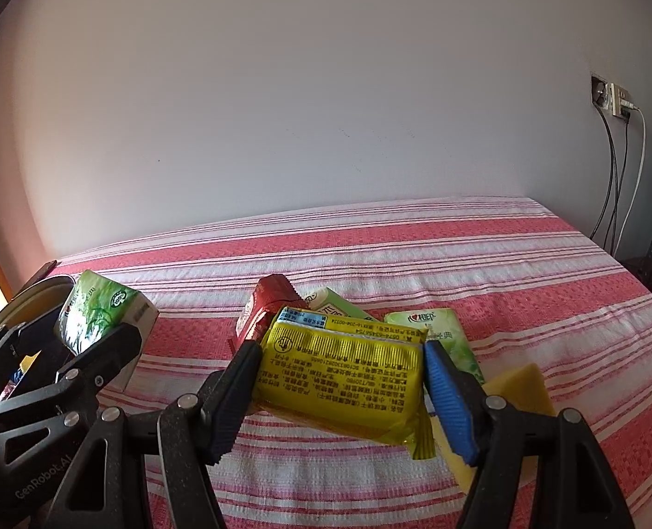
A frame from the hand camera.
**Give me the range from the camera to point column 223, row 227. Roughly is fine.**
The camera is 18 inches from point column 223, row 227.

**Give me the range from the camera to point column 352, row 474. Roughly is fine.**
The camera is 5 inches from point column 352, row 474.

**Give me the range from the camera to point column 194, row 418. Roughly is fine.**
The camera is 3 inches from point column 194, row 418.

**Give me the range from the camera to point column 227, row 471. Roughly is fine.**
The camera is 5 inches from point column 227, row 471.

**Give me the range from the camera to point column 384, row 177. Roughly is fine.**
The camera is 18 inches from point column 384, row 177.

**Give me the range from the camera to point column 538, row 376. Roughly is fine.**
The camera is 4 inches from point column 538, row 376.

